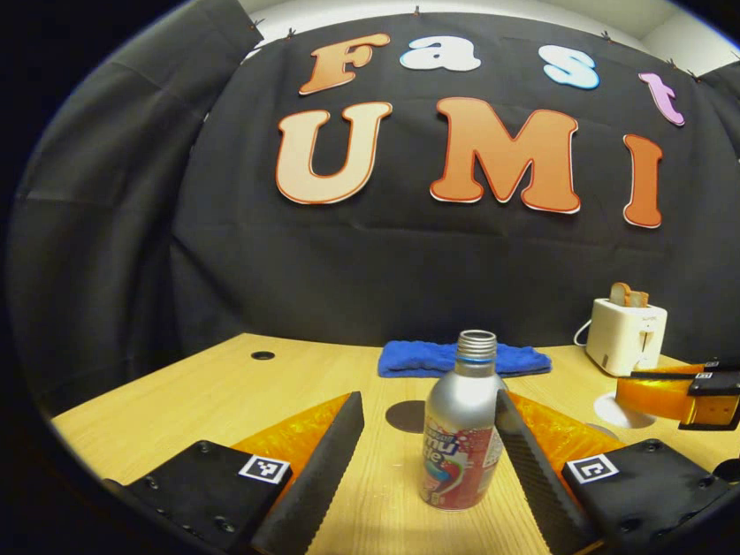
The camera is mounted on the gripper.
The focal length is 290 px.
Of the point at <321, 323> and the point at <206, 388>, which lies nearer to the camera? Reply in plain English. Answer: Of the point at <321, 323> and the point at <206, 388>, the camera is closer to the point at <206, 388>.
Can you tell how far the point at <286, 269> is from the camera? Reply in plain English. Answer: From the viewpoint of this photo, the point at <286, 269> is 63.6 centimeters away.
Please give distance of the point at <286, 269> from the point at <222, 106>. Reply in plain English. Answer: From the point at <286, 269> to the point at <222, 106> it is 67.4 centimeters.
Of the two, the point at <466, 181> and the point at <222, 106>, which one is farther back? Reply in plain English. Answer: Of the point at <466, 181> and the point at <222, 106>, the more distant from the viewpoint is the point at <222, 106>.
If I drew a straight line from the point at <206, 388> to the point at <321, 323>, how long would it be? Reply in plain English. Answer: The straight-line distance between the point at <206, 388> and the point at <321, 323> is 32.9 centimeters.
If I'm looking through this camera, how far away is the point at <192, 244>? Reply in plain English. Answer: The camera sees the point at <192, 244> at a depth of 65.3 centimeters.
Say how far the point at <466, 181> is from the point at <376, 327>. Reply in plain English. Answer: Measured point to point, the point at <466, 181> and the point at <376, 327> are 41.8 centimeters apart.
Check whether the distance from the camera to the point at <376, 327> exceeds 120 centimeters. Answer: nope
